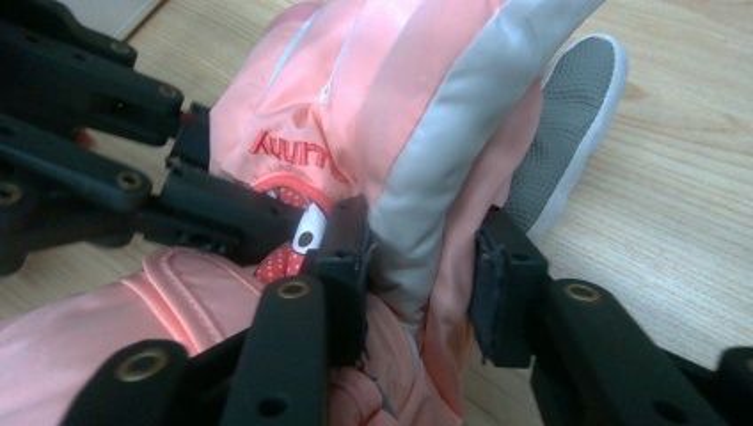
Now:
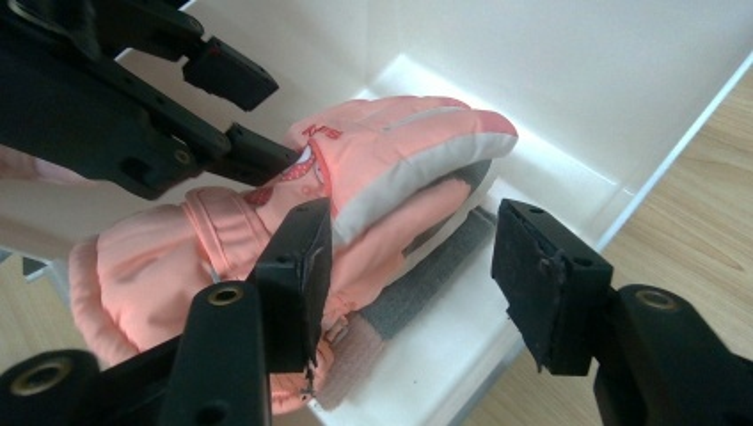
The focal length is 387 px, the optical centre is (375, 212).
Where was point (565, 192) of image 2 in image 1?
out of view
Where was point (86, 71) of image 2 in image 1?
moved
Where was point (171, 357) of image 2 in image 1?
on the gripper
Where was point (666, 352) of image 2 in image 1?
on the gripper
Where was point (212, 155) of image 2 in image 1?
moved
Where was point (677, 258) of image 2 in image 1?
out of view
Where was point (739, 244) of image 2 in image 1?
out of view
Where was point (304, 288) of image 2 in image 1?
on the gripper
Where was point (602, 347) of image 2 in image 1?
on the gripper
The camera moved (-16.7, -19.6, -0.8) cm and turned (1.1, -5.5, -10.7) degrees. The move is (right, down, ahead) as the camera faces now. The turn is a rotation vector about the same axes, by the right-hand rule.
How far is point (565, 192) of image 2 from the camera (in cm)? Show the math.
Match in image 1: out of view, so can't triangulate
Estimated depth ≈ 26.5 cm
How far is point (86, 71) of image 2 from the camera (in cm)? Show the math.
Match in image 1: it moved, so can't triangulate
Estimated depth ≈ 8.7 cm
